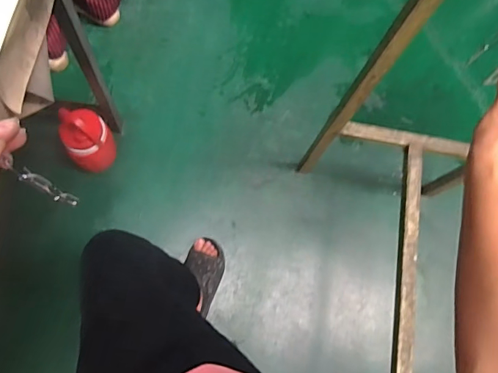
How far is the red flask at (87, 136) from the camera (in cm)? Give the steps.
Opposite edges: (88, 108), (88, 171)
Real span ≈ 17.1 cm
Span in pixels = 171 − 108 = 63 px
Focal length ≈ 430 px
Distance from the camera = focal length × real span ÷ span in pixels = 430 × 17.1 ÷ 63 = 116.7 cm
